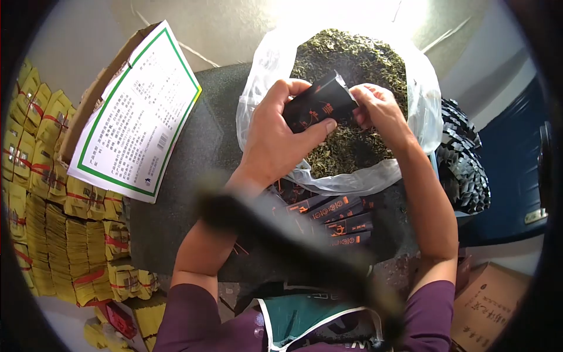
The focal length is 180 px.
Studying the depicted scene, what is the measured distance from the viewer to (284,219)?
1.087 feet

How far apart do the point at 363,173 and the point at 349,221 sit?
0.111m

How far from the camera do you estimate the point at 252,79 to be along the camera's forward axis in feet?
0.774

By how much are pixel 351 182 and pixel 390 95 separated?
15.5 cm

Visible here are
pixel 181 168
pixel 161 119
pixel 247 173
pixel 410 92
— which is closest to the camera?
pixel 247 173

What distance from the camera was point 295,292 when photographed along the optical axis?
34.9cm

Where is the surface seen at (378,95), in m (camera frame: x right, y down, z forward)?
(0.158, -0.116, 0.236)

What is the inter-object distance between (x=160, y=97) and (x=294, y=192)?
0.358 metres

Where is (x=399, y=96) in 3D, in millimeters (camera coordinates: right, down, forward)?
(236, -140, 271)

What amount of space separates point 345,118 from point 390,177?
0.151 m

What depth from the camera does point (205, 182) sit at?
37.3cm

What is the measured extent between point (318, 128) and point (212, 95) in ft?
1.266

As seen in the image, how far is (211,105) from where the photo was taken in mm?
445

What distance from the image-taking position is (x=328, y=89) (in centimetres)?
16.7

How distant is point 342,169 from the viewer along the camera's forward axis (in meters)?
0.287

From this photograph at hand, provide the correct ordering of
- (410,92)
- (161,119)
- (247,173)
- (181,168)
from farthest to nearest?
1. (181,168)
2. (161,119)
3. (410,92)
4. (247,173)

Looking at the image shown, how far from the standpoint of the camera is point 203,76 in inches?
19.01

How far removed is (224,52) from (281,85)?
43.7 centimetres

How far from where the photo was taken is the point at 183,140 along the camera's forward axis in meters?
0.409

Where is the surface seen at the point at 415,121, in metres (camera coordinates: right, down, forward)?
(0.252, -0.086, 0.252)

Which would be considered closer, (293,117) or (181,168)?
(293,117)

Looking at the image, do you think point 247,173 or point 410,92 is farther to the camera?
point 410,92

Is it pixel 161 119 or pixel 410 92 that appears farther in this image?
pixel 161 119
